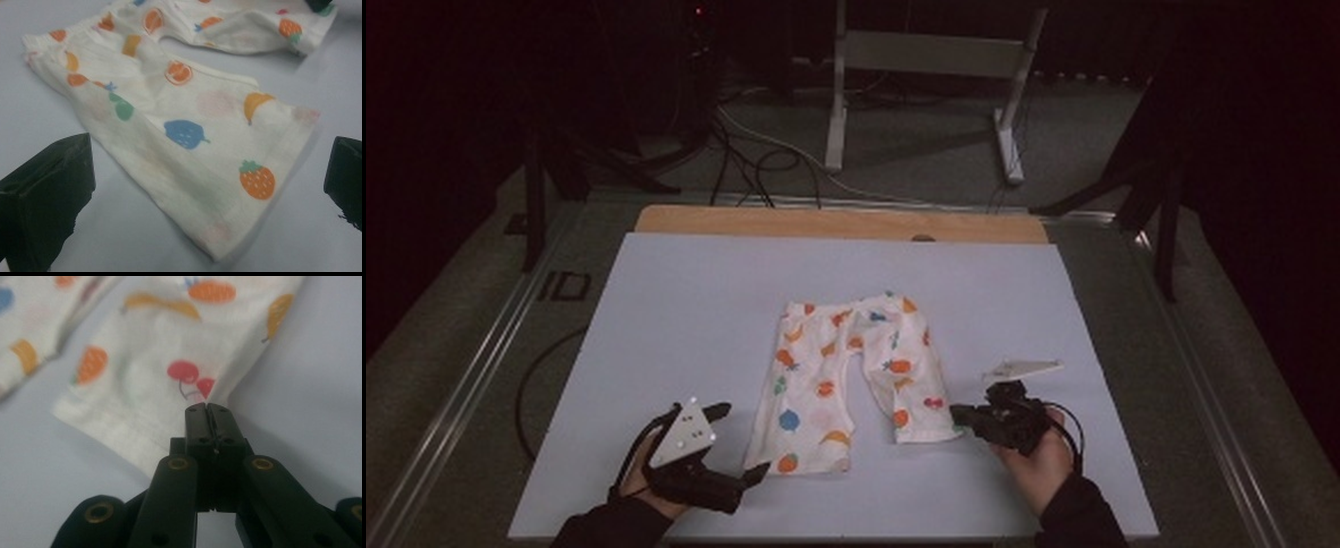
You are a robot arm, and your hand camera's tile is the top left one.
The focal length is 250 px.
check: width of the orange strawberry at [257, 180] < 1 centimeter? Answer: no
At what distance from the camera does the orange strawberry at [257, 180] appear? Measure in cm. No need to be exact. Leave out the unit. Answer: 16
